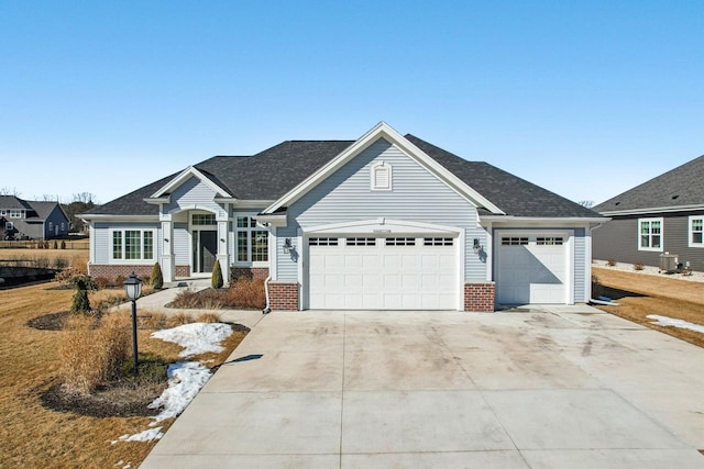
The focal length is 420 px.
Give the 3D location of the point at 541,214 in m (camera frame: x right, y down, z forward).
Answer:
(6.47, -0.68, 14.25)

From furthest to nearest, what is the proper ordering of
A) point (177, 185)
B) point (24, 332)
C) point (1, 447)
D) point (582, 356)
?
point (177, 185), point (24, 332), point (582, 356), point (1, 447)

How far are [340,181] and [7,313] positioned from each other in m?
11.2

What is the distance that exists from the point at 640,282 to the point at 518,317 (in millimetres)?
12482

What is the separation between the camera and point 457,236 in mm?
13430

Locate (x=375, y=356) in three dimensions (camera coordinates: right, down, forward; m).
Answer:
(0.50, 2.60, 8.91)

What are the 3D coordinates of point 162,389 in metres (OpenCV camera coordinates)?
(-3.23, 2.64, 7.12)

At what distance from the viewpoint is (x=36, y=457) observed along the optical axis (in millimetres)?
5051

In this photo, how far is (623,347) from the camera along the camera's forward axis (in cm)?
964

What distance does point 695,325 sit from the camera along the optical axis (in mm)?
11891

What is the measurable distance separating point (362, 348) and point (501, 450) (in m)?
4.48

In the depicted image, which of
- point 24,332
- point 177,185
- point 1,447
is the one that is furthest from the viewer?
point 177,185

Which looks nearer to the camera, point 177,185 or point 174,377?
point 174,377

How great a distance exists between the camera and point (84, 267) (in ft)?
72.2

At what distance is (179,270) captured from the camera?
20.3 metres

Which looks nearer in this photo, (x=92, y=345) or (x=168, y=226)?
(x=92, y=345)

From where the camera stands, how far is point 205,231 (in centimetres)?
2059

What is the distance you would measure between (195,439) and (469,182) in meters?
13.8

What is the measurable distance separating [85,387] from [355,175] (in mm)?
9045

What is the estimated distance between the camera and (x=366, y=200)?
43.9ft

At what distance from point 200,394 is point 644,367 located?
8436mm

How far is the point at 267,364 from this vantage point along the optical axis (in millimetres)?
8453

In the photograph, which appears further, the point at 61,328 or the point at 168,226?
the point at 168,226
